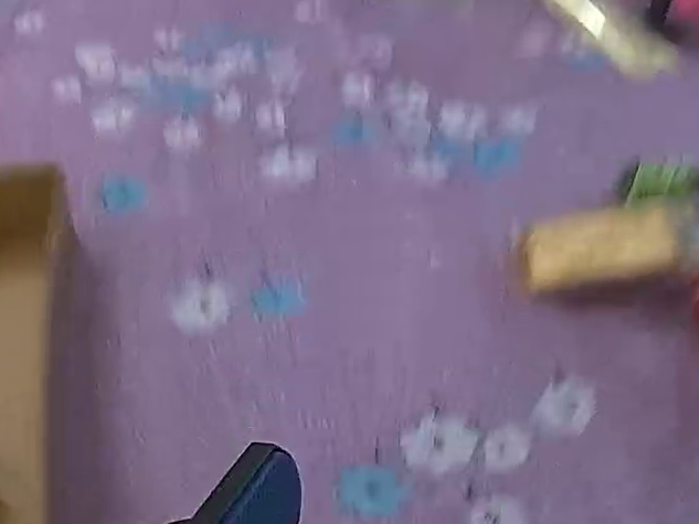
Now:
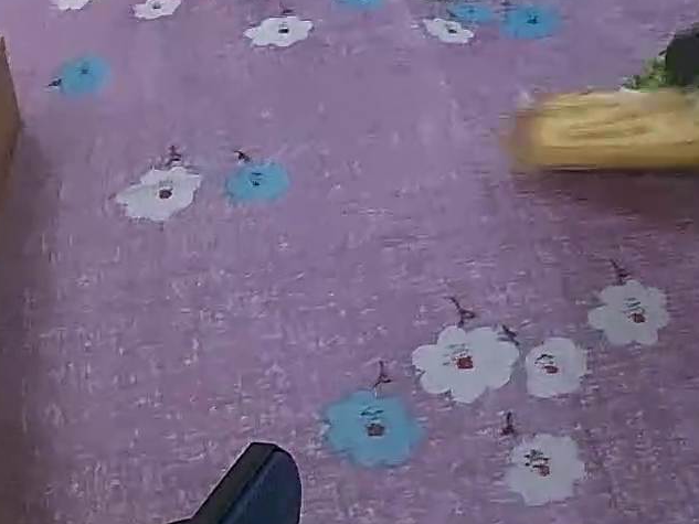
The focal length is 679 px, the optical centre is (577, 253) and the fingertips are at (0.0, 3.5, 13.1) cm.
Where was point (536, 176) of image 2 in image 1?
[501, 295]
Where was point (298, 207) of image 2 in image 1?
[311, 320]
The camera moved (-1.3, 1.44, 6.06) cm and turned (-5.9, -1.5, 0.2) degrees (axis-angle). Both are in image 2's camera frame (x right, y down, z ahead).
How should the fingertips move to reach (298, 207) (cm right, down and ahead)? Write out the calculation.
Match in image 1: (311, 320)
Lens distortion: too large to triangulate
Depth by eye ≈ 19.0 cm
Right of the camera ≈ -8.3 cm
Down from the camera ≈ -1.4 cm
Offset = (right, down, depth) - fingertips = (-8.3, -1.4, 19.0) - (0.0, 3.5, 13.1) = (-8.3, -4.9, 5.9) cm
If I closed now, would that point be between the fingertips? no
